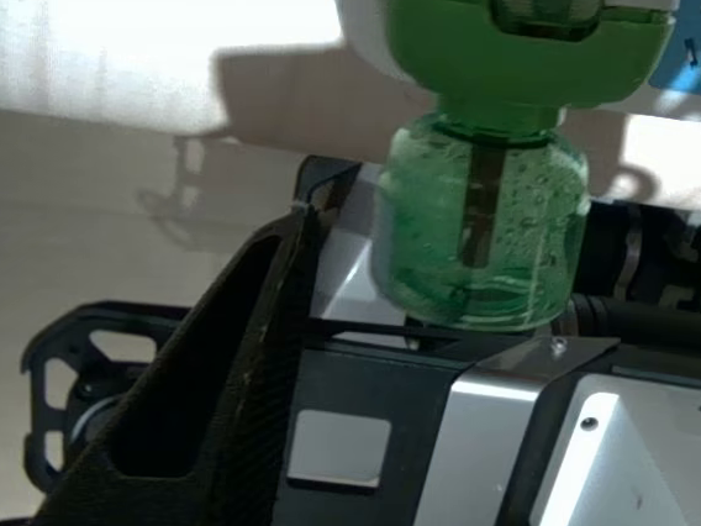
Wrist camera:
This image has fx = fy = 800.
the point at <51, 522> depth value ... 3.0 inches
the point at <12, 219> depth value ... 45.1 inches
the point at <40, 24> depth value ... 9.8 inches
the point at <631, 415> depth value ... 17.6 inches
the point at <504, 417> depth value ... 18.8 inches
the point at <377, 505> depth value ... 20.5 inches
